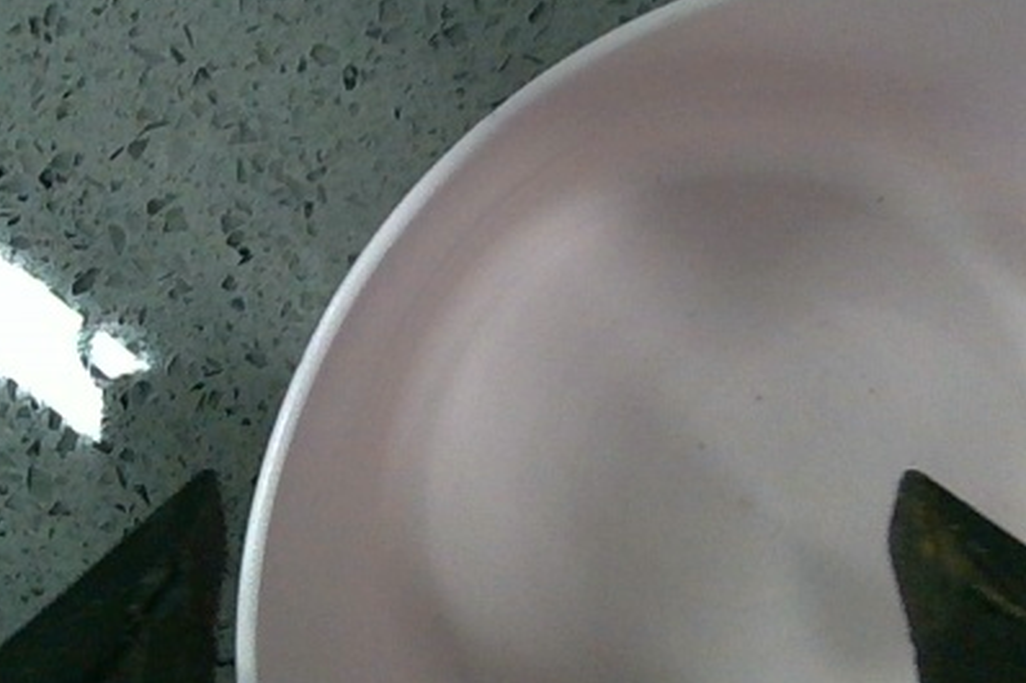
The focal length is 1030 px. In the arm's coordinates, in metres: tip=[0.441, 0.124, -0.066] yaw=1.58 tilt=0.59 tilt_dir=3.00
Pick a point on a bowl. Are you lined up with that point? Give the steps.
Bowl: pixel (400, 235)
Spot straight below the gripper: (492, 458)
Error right in the image ~ -0.015 m
Error up in the image ~ 0.024 m
Image right, in the arm's axes = (cos(yaw), sin(yaw)) = (cos(1.58), sin(1.58)) = (-0.009, 1.000)
Image up, in the arm's axes = (-sin(yaw), cos(yaw)) = (-1.000, -0.009)
Move = error right * image right + error up * image up = -0.015 * (-0.009, 1.000) + 0.024 * (-1.000, -0.009) = (-0.024, -0.015) m
Target = tip + move = (0.441, 0.124) + (-0.024, -0.015) = (0.417, 0.109) m
Length of the move = sqrt((-0.024)**2 + (-0.015)**2) = 0.028 m
Lined up (within 0.02 m)? 0.028 >= 0.02, so no
